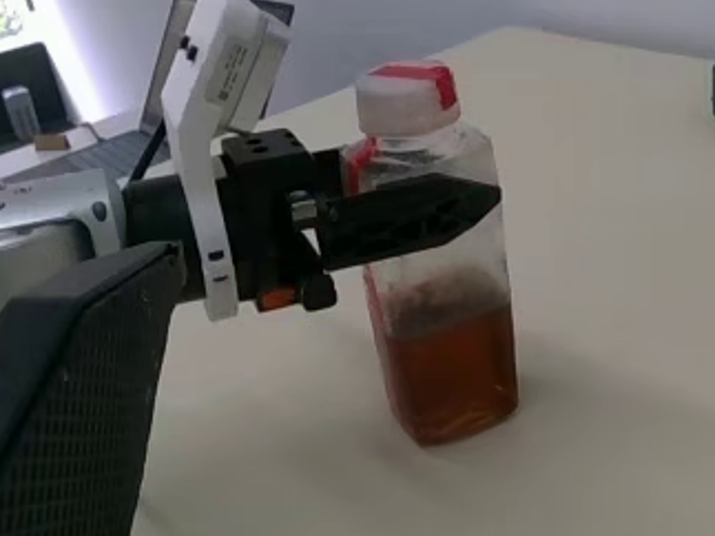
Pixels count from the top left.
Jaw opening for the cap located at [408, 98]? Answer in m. ~0.040m.
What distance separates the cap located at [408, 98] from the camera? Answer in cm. ~33.5cm.
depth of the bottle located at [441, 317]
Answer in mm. ~361mm.
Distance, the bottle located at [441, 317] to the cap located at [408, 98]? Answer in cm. ~9.2cm.
